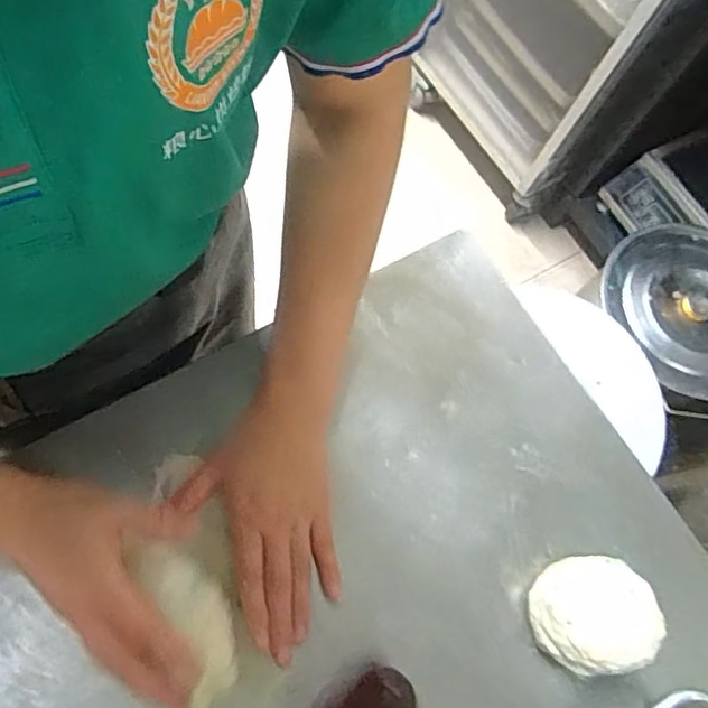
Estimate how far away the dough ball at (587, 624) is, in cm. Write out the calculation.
Opposite edges: (526, 618), (665, 618)
Actual size ≈ 9.6 cm
Size in the image = 665 − 526 = 139 px
Focal length ≈ 640 px
Distance from the camera = focal length × actual size / size in the image = 640 × 9.6 / 139 = 44.2 cm
